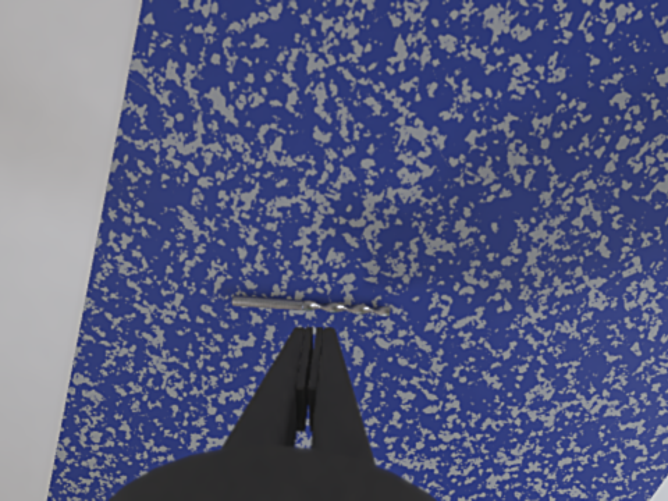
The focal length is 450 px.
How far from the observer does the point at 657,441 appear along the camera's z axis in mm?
204

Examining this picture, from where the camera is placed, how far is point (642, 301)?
0.18 m

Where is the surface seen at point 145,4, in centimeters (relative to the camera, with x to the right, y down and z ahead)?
(-6.3, -8.3, 15.1)

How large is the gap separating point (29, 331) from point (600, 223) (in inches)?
9.38

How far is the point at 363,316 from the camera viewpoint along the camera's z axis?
0.19m

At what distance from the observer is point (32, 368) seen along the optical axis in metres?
0.20

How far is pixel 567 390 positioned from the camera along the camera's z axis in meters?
0.20

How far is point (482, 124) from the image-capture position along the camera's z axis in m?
0.16

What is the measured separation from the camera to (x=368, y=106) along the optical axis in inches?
6.29

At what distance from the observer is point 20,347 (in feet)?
0.63

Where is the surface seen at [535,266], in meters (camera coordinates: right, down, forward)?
(0.081, 0.006, 0.178)

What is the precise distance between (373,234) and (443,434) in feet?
0.33

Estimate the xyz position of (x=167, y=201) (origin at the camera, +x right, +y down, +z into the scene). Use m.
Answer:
(-0.064, -0.019, 0.172)

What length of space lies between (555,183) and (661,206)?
1.69 inches

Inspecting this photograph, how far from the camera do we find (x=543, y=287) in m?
0.18
